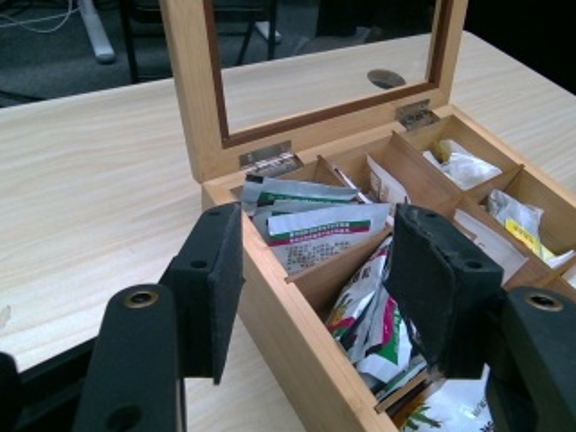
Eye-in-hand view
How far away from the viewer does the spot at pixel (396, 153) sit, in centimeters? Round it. 29 centimeters
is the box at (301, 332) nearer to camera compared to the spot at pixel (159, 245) Yes
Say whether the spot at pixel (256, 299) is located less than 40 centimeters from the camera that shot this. Yes
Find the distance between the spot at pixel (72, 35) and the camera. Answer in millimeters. 1594 millimeters
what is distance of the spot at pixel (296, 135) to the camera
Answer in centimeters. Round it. 26 centimeters
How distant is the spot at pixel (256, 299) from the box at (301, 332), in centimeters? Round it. 5 centimeters
